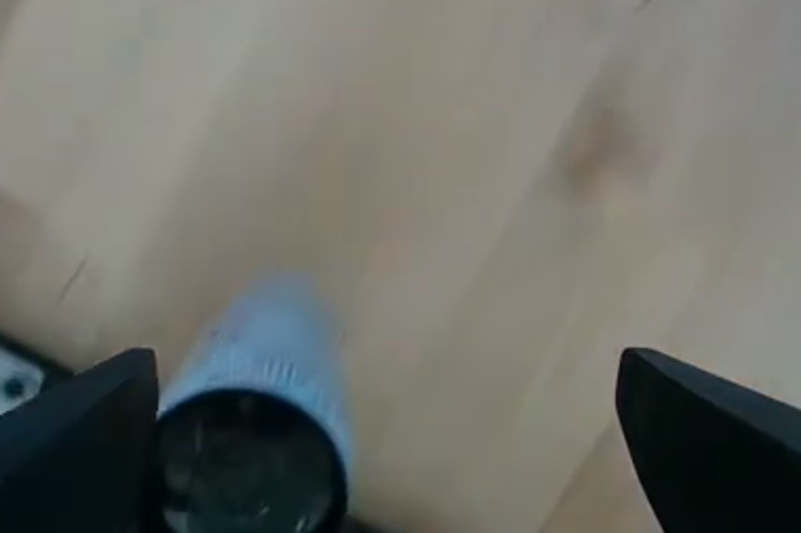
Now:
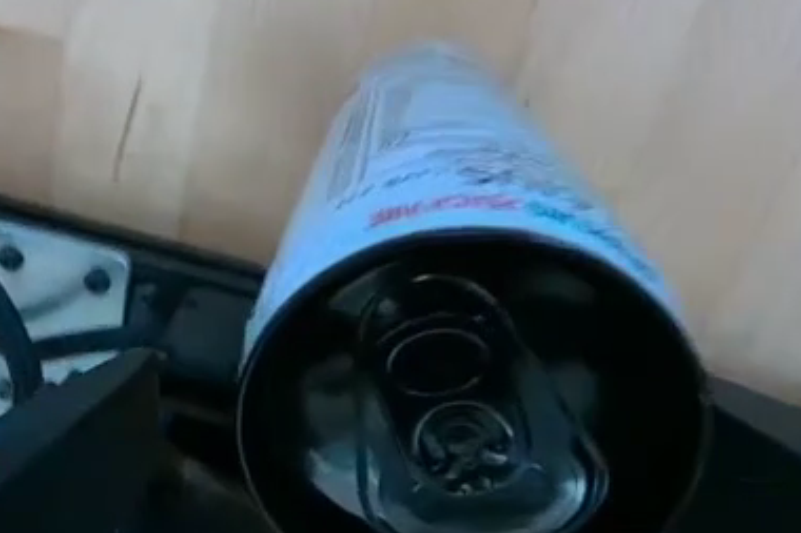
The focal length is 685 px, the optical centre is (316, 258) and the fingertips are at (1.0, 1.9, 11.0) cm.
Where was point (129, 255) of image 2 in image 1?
[44, 374]
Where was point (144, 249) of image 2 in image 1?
[55, 371]
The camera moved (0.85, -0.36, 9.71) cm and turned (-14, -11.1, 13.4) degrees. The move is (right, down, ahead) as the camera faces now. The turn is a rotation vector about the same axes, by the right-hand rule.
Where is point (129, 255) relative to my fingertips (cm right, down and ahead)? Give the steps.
Same point in image 1: (44, 374)
Lens distortion: small
With the camera's turn undone = (44, 374) rotated by (14, 11.1, -13.4) degrees = (204, 246)
Shift in x = 204 − 129 = 75 px
Pixels from centre = 204 − 316 = -112 px
Depth = (focal length × move right − pixels from centre × move ahead) / shift = (685 × 0.85 − (-112) × 9.71) / 75 = (582.25 − (-1087.52)) / 75 = 1669.77 / 75 = 22.3 cm
Right of the camera = (x − centre x) × depth / focal length = (129 − 316) × 22.3 / 685 = -6.1 cm
Down from the camera = (y − centre y) × depth / focal length = (255 − 258) × 22.3 / 685 = -0.1 cm
Offset = (right, down, depth) − fingertips = (-6.1, -0.1, 22.3) − (1.0, 1.9, 11.0) = (-7.1, -2.0, 11.3) cm
Between the fingers? no
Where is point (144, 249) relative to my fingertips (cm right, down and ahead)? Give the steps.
Same point in image 1: (55, 371)
Lens distortion: small
With the camera's turn undone = (55, 371) rotated by (14, 11.1, -13.4) degrees = (213, 241)
Shift in x = 213 − 144 = 69 px
Pixels from centre = 213 − 316 = -103 px
Depth = (focal length × move right − pixels from centre × move ahead) / shift = (685 × 0.85 − (-103) × 9.71) / 69 = (582.25 − (-1000.13)) / 69 = 1582.38 / 69 = 22.9 cm
Right of the camera = (x − centre x) × depth / focal length = (144 − 316) × 22.9 / 685 = -5.8 cm
Down from the camera = (y − centre y) × depth / focal length = (249 − 258) × 22.9 / 685 = -0.3 cm
Offset = (right, down, depth) − fingertips = (-5.8, -0.3, 22.9) − (1.0, 1.9, 11.0) = (-6.8, -2.2, 11.9) cm
Between the fingers? no
